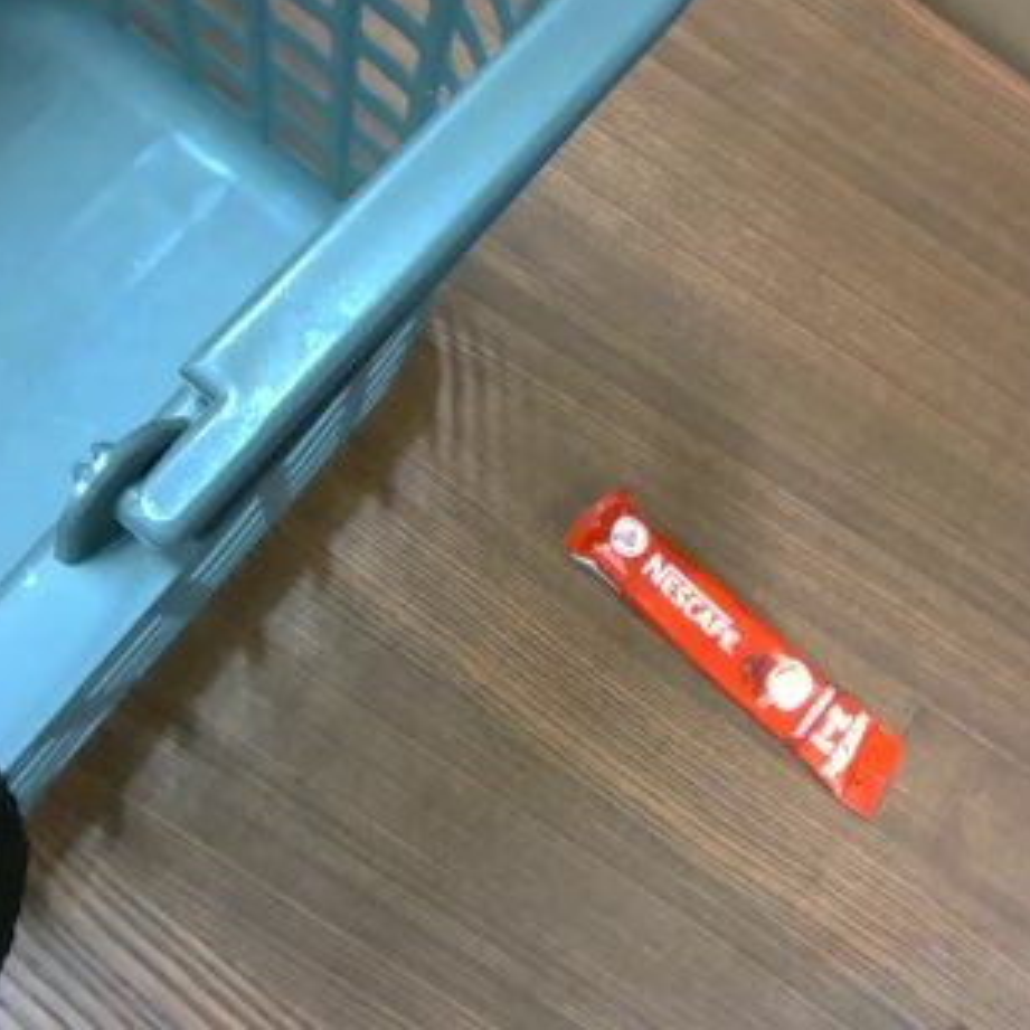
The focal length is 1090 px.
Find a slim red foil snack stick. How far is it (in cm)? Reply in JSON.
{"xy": [850, 749], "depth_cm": 42.1}
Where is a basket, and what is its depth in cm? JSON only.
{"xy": [21, 122], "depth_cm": 41.7}
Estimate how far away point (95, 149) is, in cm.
42.0
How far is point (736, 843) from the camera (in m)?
0.411
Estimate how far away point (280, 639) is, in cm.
40.6
